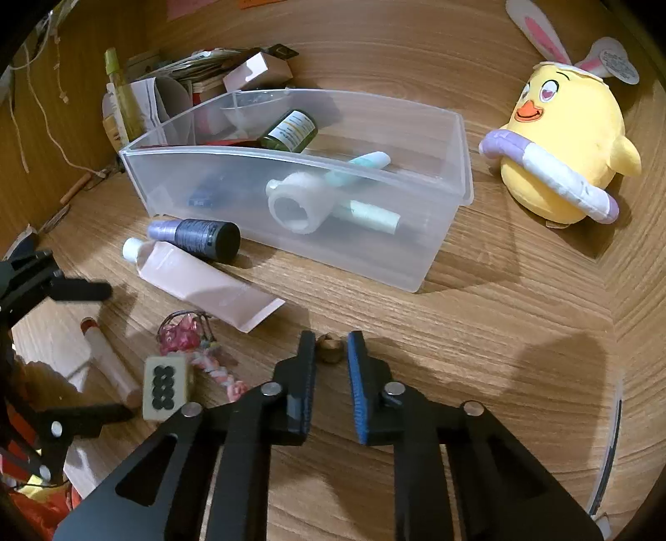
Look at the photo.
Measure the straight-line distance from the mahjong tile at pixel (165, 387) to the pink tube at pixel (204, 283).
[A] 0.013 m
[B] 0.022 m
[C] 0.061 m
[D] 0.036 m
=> [C]
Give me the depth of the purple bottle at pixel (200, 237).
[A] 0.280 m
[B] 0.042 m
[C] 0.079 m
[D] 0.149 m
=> [D]
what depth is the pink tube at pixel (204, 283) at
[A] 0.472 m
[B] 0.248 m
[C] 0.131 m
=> [C]
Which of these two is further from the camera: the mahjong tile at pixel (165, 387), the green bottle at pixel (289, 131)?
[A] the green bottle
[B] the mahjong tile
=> [A]
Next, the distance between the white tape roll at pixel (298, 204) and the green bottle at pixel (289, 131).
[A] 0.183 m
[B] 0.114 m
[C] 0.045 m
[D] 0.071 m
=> [B]
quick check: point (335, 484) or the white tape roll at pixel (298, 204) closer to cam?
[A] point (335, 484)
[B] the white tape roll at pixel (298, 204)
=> [A]
